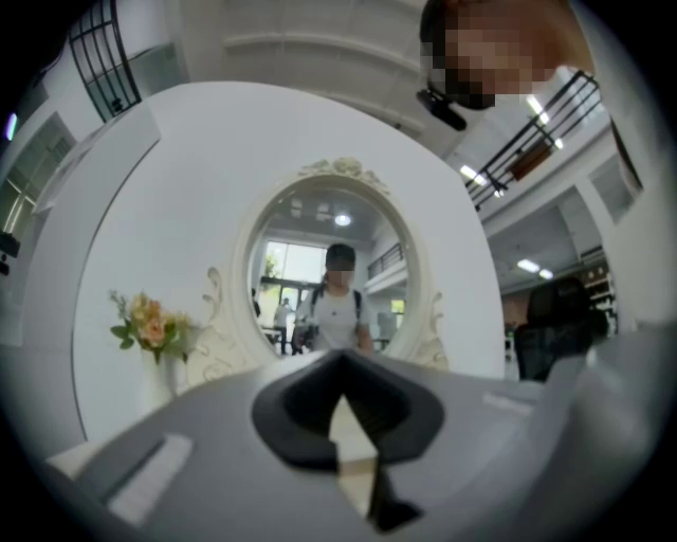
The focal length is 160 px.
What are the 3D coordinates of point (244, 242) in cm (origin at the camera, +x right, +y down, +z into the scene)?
(-21.9, -6.5, 33.4)

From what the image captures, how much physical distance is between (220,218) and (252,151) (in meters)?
0.316

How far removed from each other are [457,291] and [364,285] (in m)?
0.354

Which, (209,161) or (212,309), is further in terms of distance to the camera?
(209,161)

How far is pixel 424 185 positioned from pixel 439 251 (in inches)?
13.46

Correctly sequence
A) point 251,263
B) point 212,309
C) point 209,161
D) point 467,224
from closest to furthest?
1. point 212,309
2. point 251,263
3. point 209,161
4. point 467,224

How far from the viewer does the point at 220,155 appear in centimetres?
43.2

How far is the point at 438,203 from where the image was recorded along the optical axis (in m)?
0.614

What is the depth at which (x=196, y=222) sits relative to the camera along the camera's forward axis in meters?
0.338

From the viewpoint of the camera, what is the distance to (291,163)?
0.479 meters

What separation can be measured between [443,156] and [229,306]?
4904 millimetres

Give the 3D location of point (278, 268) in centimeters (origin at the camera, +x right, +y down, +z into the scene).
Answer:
(-15.5, -0.7, 39.1)

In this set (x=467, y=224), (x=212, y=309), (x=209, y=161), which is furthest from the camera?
(x=467, y=224)

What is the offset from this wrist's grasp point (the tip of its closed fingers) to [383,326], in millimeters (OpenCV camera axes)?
(107, 93, 287)

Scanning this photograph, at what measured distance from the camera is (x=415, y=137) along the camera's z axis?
10.893ft

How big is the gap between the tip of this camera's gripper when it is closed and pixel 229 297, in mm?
302

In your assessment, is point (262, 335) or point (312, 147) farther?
point (312, 147)

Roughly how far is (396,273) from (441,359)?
0.279 meters

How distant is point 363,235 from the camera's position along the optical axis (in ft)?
1.567

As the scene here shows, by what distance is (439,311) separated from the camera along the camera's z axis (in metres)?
0.401

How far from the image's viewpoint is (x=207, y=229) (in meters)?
0.343

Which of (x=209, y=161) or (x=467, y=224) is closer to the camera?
(x=209, y=161)

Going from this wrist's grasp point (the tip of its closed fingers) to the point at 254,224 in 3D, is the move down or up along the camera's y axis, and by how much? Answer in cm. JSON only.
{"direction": "up", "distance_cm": 16.6}

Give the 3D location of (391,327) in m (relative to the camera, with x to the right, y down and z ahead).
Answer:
(0.138, 0.150, 0.397)

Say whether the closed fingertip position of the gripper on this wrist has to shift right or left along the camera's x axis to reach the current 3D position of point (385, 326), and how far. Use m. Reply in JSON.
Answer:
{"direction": "right", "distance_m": 0.113}

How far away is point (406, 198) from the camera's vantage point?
559 mm

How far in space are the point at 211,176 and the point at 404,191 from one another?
706 mm
